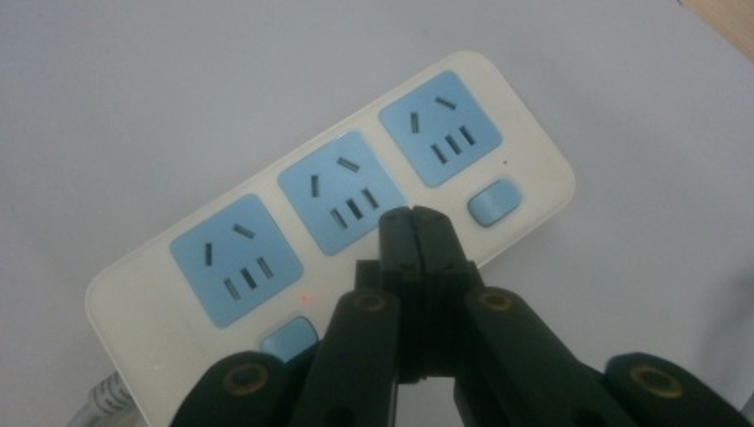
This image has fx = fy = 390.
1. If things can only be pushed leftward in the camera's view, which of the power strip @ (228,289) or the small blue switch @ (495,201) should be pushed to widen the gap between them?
The power strip
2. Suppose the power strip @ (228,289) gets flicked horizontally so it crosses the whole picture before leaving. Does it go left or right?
Right
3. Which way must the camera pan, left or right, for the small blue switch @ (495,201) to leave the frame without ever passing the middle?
Left
